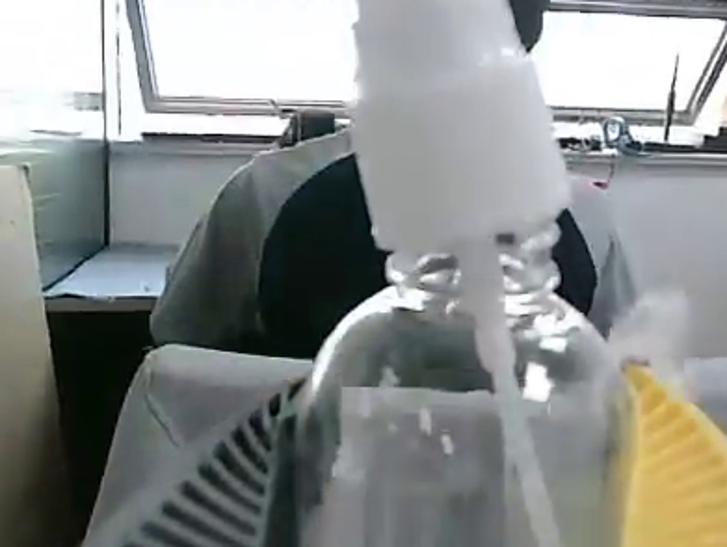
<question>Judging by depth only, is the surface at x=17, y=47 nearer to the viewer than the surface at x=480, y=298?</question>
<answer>No.</answer>
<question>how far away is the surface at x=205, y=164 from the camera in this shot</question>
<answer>2.04 m.</answer>
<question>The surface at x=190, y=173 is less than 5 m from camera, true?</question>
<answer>Yes.</answer>
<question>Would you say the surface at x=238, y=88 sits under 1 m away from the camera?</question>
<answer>No.</answer>
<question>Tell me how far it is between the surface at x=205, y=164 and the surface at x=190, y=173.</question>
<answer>0.04 m.</answer>
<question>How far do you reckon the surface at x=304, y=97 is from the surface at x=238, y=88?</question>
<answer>0.16 m.</answer>
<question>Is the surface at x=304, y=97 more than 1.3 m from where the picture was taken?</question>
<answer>Yes.</answer>
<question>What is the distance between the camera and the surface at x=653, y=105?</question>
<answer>2.18 m.</answer>
